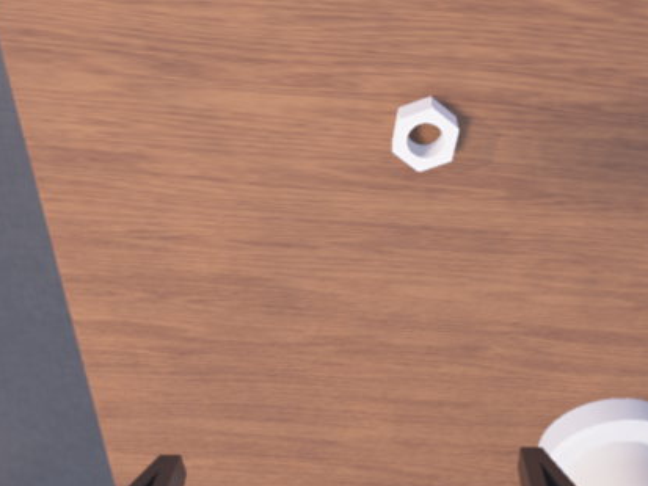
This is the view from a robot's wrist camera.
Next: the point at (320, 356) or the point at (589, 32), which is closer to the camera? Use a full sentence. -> Out of the point at (320, 356) and the point at (589, 32), closest to the camera is the point at (589, 32).
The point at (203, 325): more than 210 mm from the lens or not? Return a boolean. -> true
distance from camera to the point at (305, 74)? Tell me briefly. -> The point at (305, 74) is at a depth of 285 mm.
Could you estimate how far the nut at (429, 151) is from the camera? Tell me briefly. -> The depth of the nut at (429, 151) is 291 mm.
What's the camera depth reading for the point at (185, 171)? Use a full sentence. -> Measured from the camera, the point at (185, 171) is 316 mm away.
